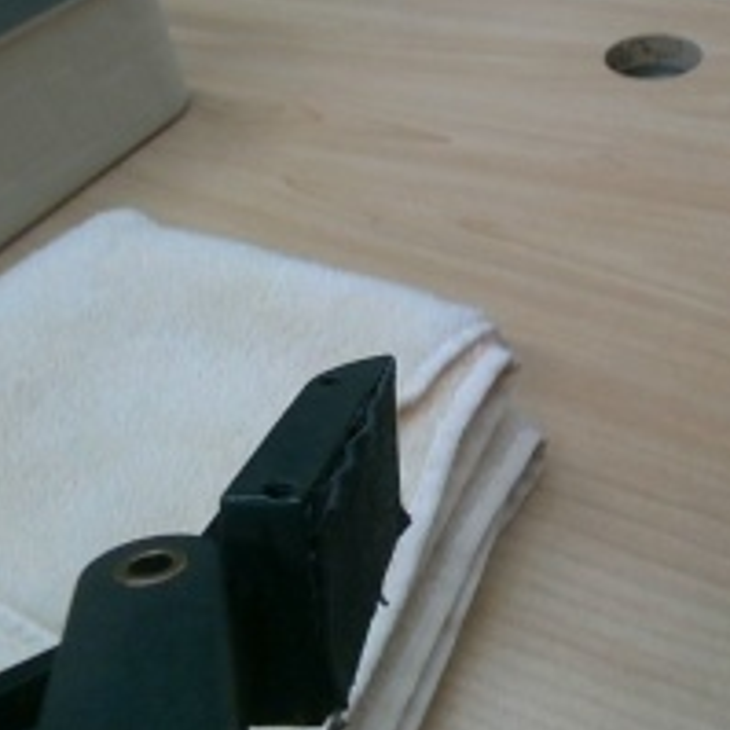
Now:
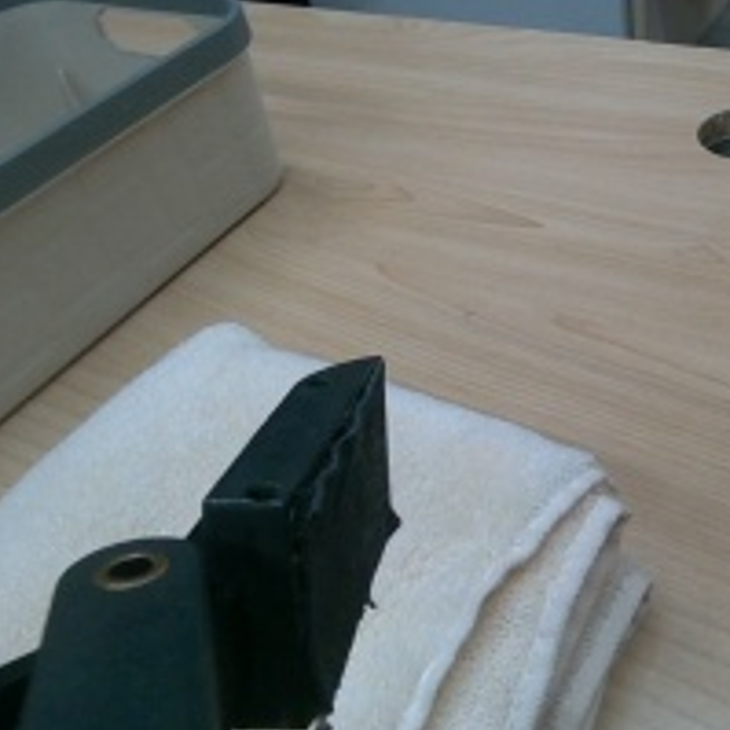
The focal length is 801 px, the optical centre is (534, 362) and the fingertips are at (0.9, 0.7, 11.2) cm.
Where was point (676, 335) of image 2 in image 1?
[578, 233]
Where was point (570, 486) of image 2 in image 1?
[460, 335]
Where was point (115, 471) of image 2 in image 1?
out of view
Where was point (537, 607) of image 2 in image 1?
[425, 442]
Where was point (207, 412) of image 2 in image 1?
[98, 282]
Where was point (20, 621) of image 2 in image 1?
out of view
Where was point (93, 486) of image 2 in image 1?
out of view
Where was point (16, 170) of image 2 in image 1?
out of view
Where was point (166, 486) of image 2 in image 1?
[54, 349]
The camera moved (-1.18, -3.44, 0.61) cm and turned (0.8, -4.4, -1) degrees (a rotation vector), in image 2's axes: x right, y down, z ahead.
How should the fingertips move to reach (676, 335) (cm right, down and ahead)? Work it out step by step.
Same point in image 1: (578, 233)
Lens distortion: small
Without the rotation = (578, 233) rotated by (-0.8, 4.4, 1) degrees = (642, 245)
Parallax in y = 245 - 335 = -90 px
Pixels from centre = 245 - 362 = -117 px
Depth = (focal length * move down - pixels from centre * move ahead) / parallax = (801 * (-3.44) - (-117) * 0.61) / (-90) = (-2755.44 - (-71.37)) / (-90) = -2684.07 / (-90) = 29.8 cm
Right of the camera = (x - centre x) * depth / focal length = (676 - 534) * 29.8 / 801 = 5.3 cm
Down from the camera = (y - centre y) * depth / focal length = (335 - 362) * 29.8 / 801 = -1.0 cm
From the fingertips = (right, down, depth) - fingertips = (5.3, -1.0, 29.8) - (0.9, 0.7, 11.2) = (4.4, -1.7, 18.6) cm
Would the fingertips close on that exact spot? no
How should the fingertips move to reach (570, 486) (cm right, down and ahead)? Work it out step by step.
Same point in image 1: (460, 335)
Lens distortion: small
Without the rotation = (460, 335) rotated by (-0.8, 4.4, 1) degrees = (522, 346)
Parallax in y = 346 - 486 = -140 px
Pixels from centre = 346 - 362 = -16 px
Depth = (focal length * move down - pixels from centre * move ahead) / parallax = (801 * (-3.44) - (-16) * 0.61) / (-140) = (-2755.44 - (-9.76)) / (-140) = -2745.68 / (-140) = 19.6 cm
Right of the camera = (x - centre x) * depth / focal length = (570 - 534) * 19.6 / 801 = 0.9 cm
Down from the camera = (y - centre y) * depth / focal length = (486 - 362) * 19.6 / 801 = 3.0 cm
From the fingertips = (right, down, depth) - fingertips = (0.9, 3.0, 19.6) - (0.9, 0.7, 11.2) = (0.0, 2.3, 8.4) cm
Would the fingertips close on that exact spot? no
